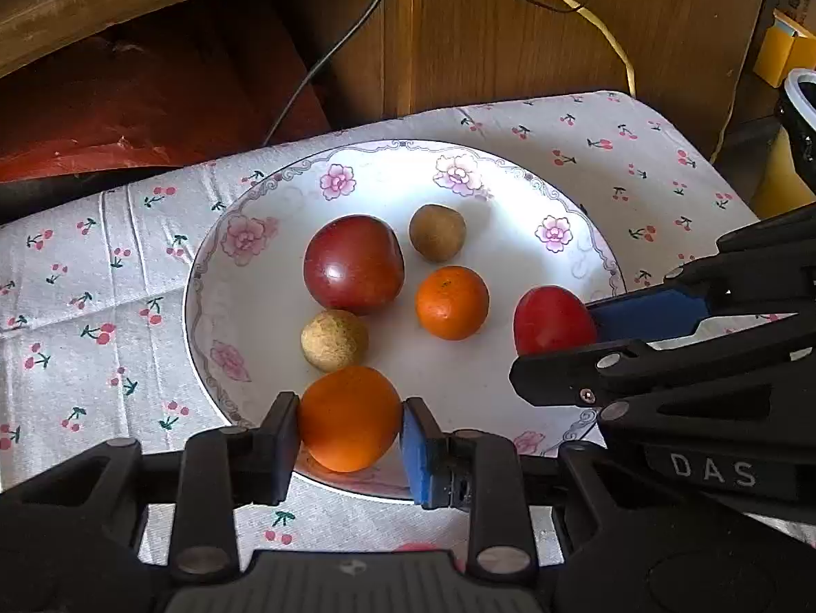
Want the bright red tomato located at (551, 319) closer to the image centre? Push it from which side, left or right?
(A) right
(B) left
A
If the dark red tomato located at (353, 264) were spun around to face directly toward the bright red tomato located at (551, 319), which side of the picture would it be facing, left or right?
(A) right
(B) left
A
To push the red plastic bag located at (141, 98) off the farther of the photo's left and right edges, which side of it do I poke, right or left?
(A) right
(B) left
B
